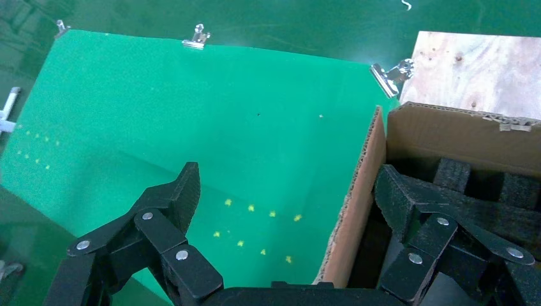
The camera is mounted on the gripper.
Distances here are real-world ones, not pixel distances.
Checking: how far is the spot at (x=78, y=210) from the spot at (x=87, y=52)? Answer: 509 millimeters
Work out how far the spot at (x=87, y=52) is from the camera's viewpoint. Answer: 903 millimeters
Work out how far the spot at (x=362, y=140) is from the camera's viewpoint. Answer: 519 millimeters
